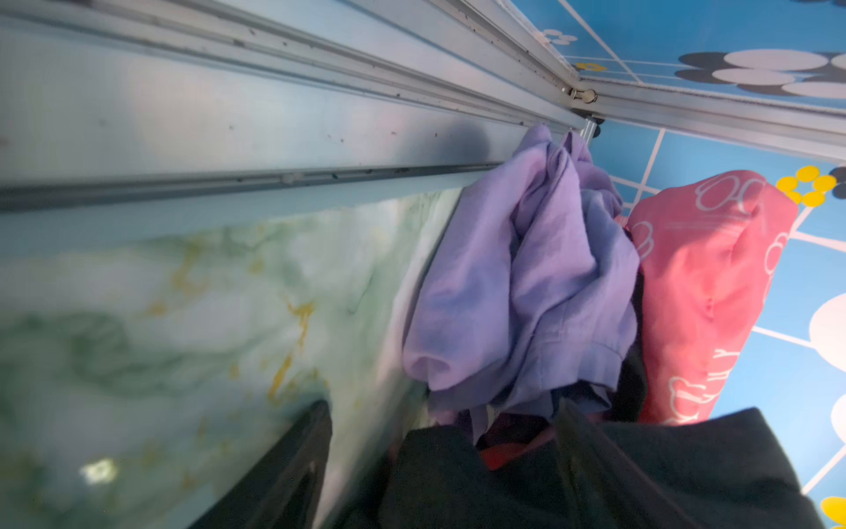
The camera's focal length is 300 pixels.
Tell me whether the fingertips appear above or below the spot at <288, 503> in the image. Above.
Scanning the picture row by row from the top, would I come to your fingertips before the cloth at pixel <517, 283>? No.
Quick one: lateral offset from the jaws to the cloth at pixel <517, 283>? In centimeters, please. Right 3.9 cm.
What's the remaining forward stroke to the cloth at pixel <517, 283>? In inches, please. About 2.2 in.
